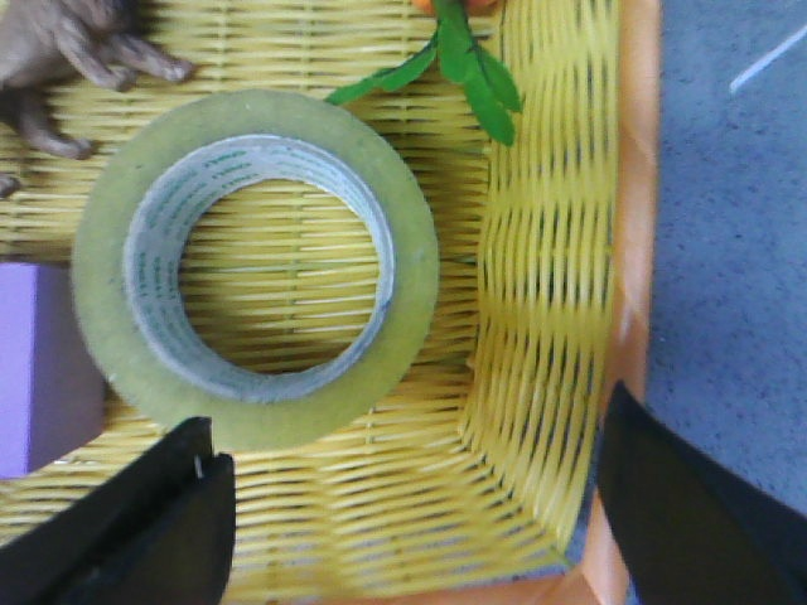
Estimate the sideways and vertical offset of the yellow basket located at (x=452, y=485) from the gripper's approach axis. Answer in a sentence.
In the end effector's frame, pointing the fingers straight at the yellow basket located at (x=452, y=485) calls for a shift of 1.5 cm right and 7.6 cm down.
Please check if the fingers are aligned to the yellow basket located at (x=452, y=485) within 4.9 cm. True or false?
false
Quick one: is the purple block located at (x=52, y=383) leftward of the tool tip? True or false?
true
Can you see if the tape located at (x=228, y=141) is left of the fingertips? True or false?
true
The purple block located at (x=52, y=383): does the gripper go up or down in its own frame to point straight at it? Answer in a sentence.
For pointing at the purple block located at (x=52, y=383), the required vertical shift in the gripper's own frame is down.
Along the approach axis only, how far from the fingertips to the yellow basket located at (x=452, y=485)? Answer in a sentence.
Projected onto the approach axis, the distance from the fingertips to the yellow basket located at (x=452, y=485) comes to 8.8 cm.
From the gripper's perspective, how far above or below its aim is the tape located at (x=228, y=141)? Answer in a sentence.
Relative to where the jaws point in the wrist view, the tape located at (x=228, y=141) is 4.5 cm up.
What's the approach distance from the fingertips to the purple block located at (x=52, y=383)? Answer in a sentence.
The forward offset of the purple block located at (x=52, y=383) from the gripper's fingertips along the gripper's pointing direction is 7.1 cm.
